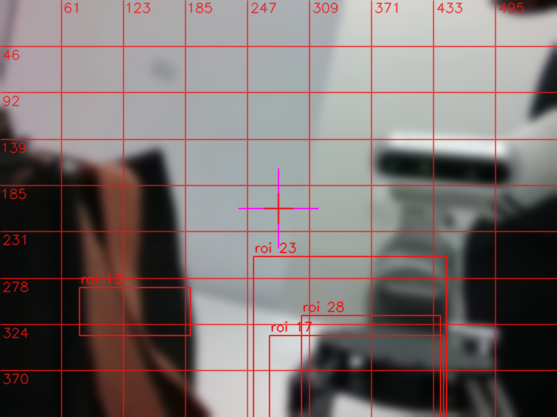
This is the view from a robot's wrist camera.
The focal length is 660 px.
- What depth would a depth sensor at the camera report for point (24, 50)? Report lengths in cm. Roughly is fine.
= 84
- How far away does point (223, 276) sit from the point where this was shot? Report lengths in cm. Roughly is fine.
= 86
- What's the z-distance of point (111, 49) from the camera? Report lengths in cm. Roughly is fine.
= 83
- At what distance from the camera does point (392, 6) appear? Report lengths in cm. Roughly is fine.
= 174
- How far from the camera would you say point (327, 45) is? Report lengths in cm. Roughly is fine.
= 81
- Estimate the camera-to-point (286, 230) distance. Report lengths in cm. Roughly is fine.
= 85
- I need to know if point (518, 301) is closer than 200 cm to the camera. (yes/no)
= Yes
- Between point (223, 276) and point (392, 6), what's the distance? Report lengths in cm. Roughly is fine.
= 114
